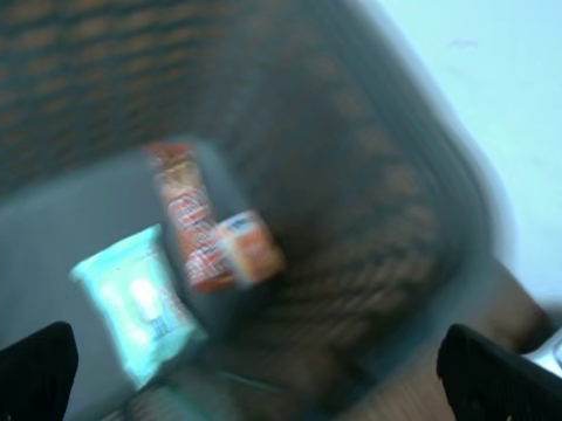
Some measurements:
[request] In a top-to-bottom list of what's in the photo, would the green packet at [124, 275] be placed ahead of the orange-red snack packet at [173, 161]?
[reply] No
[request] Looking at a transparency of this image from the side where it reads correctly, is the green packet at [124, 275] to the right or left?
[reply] Left
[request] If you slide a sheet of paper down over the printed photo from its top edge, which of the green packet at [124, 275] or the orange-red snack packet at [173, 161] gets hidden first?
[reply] The orange-red snack packet
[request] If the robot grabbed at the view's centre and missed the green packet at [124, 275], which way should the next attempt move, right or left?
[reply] Left
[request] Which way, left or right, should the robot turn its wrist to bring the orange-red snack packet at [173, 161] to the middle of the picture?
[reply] Left
